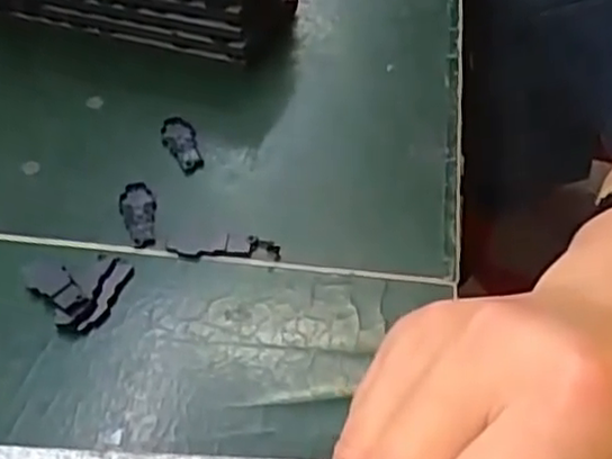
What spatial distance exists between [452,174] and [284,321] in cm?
11.8

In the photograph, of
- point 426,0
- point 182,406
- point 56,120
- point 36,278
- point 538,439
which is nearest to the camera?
point 538,439

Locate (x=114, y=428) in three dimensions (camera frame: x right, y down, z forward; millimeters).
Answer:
(-71, 74, 284)

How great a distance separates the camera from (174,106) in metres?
0.413

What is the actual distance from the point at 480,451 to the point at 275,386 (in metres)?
0.133

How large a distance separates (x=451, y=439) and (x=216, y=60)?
1.022ft

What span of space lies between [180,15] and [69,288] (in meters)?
0.180

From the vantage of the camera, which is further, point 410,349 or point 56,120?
point 56,120

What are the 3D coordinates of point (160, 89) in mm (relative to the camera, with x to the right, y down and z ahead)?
(-81, -78, 425)

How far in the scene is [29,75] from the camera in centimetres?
44.2

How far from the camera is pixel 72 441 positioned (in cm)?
28.1

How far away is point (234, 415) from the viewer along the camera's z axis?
0.938ft

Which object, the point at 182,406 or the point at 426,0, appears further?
the point at 426,0

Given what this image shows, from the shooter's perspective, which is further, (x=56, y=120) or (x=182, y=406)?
(x=56, y=120)

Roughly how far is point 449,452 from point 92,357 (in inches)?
6.95

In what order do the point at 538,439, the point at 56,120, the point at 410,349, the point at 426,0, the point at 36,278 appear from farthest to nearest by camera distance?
1. the point at 426,0
2. the point at 56,120
3. the point at 36,278
4. the point at 410,349
5. the point at 538,439

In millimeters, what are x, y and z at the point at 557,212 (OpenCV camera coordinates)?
(317, -22, 980)

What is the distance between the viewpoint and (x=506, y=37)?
2.573 feet

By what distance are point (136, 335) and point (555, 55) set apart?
63.5 cm

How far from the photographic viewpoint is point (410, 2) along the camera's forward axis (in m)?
0.483

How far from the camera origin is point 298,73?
1.422 feet

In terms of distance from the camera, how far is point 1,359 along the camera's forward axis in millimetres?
307

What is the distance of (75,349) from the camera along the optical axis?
30.7cm
